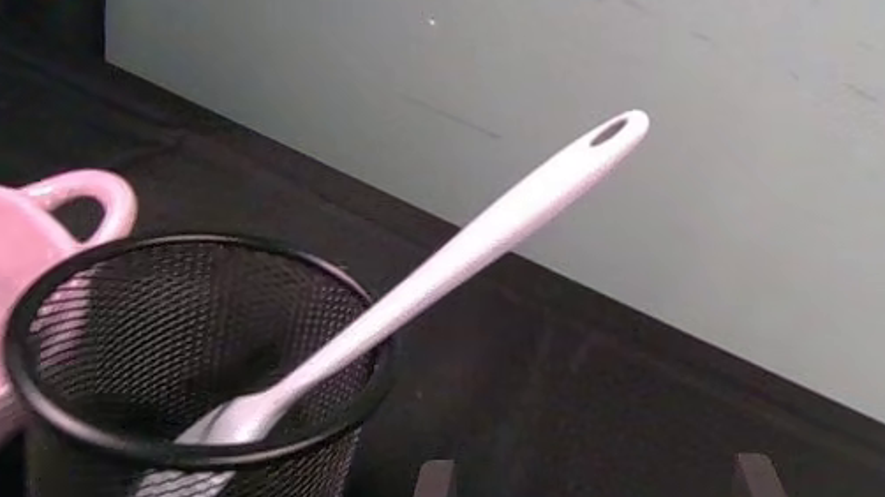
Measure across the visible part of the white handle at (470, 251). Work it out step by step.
Real span ≈ 12.9 cm
Opposite edges: (280, 400), (644, 115)
Apparent span = √((644 − 280)² + (400 − 115)²) = 462 px
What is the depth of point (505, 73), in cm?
73.6
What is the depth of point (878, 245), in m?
0.693
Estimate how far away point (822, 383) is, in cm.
76.7
